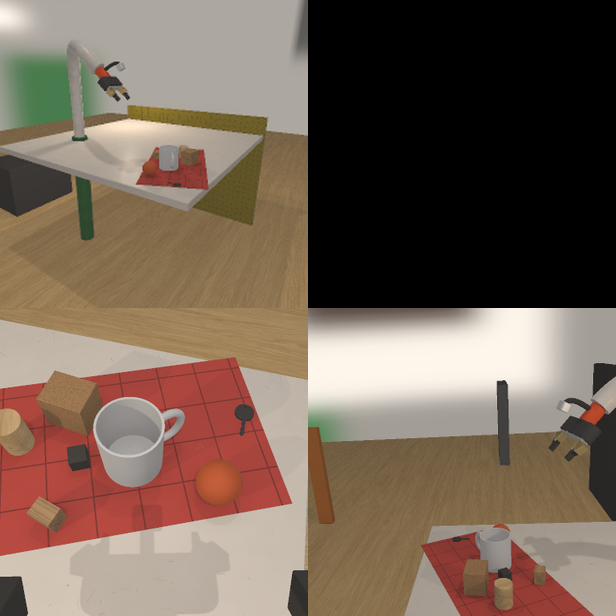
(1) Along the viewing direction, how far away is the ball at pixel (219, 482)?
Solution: about 35.5 cm
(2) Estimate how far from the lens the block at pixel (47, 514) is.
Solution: about 35.9 cm
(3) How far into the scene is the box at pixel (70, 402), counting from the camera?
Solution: about 39.8 cm
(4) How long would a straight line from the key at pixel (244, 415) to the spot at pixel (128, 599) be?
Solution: about 29.3 cm
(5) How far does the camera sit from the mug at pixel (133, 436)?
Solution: about 43.9 cm
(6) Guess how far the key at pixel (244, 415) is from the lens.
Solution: about 45.7 cm
